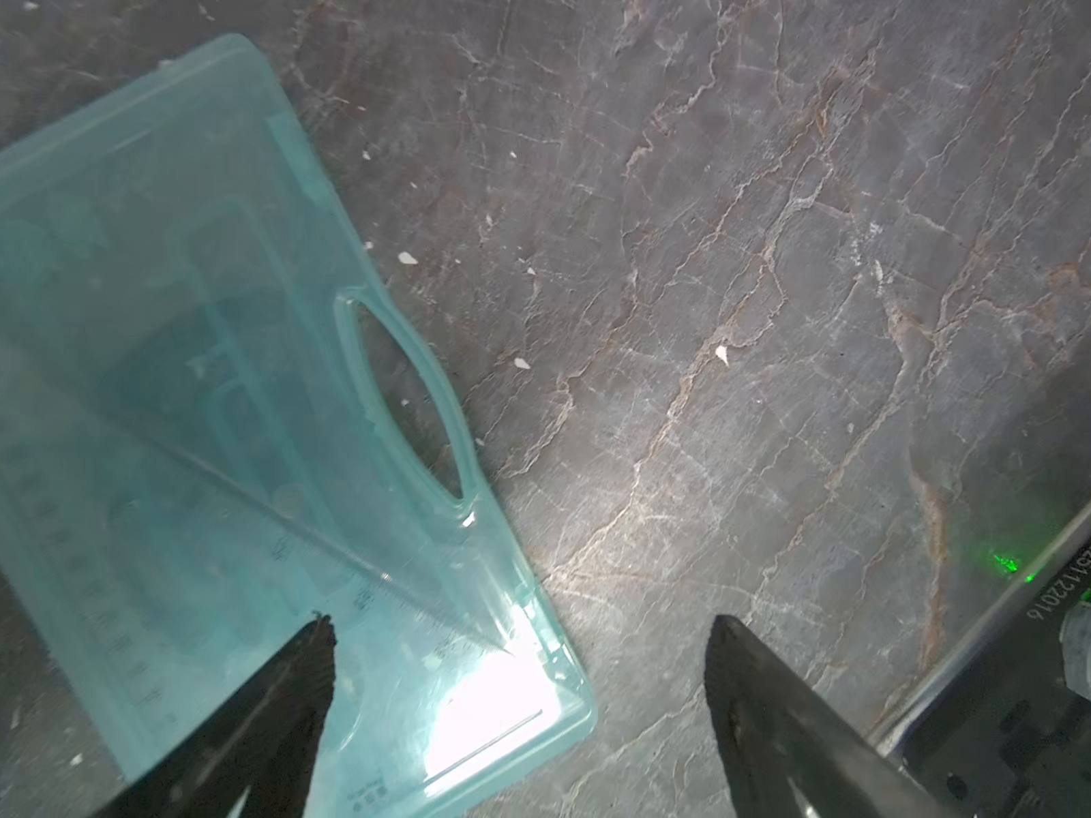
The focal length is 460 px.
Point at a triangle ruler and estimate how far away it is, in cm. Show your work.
Location: (264, 540)
Edge pixels: (20, 601), (438, 361)
Size in pixels = √((438 − 20)² + (601 − 361)²) = 482 px
Actual size ≈ 17.1 cm
Distance from the camera = focal length × actual size / size in pixels = 460 × 17.1 / 482 = 16.3 cm
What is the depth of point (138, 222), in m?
0.16
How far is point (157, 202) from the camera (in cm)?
16.2
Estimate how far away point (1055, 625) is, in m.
0.18
